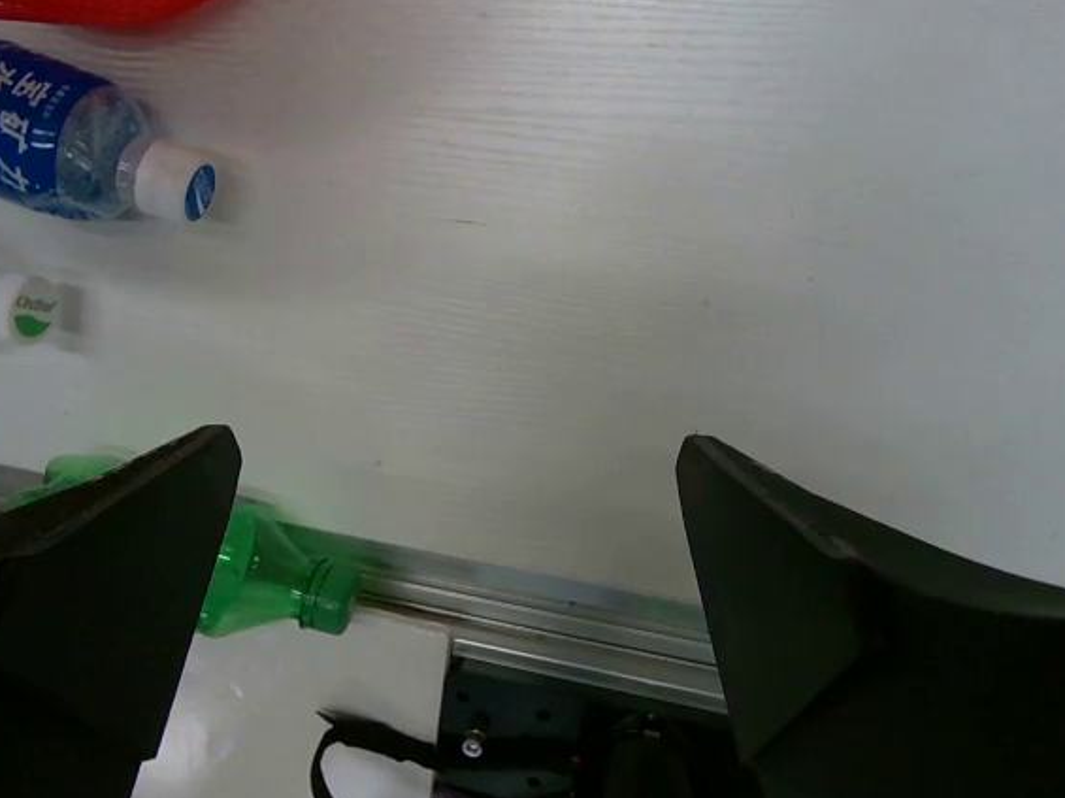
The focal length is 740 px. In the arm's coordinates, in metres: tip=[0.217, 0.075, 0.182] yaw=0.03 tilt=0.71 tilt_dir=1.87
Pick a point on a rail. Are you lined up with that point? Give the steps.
Rail: at (524, 581)
Where the gripper would land if lowered straight down: (566, 316)
Error right in the image ≈ -0.017 m
Error up in the image ≈ -0.128 m
Image right, in the arm's axes = (cos(yaw), sin(yaw)) = (cos(0.03), sin(0.03)) = (1.000, 0.030)
Image up, in the arm's axes = (-sin(yaw), cos(yaw)) = (-0.030, 1.000)
Move = error right · image right + error up · image up = -0.017 · (1.000, 0.030) + (-0.128) · (-0.030, 1.000) = (-0.013, -0.129) m
Target = tip + move = (0.217, 0.075) + (-0.013, -0.129) = (0.204, -0.054) m
Length of the move = √((-0.013)² + (-0.129)²) = 0.130 m
Lined up (within 0.02 m)? 0.130 ≥ 0.02, so no
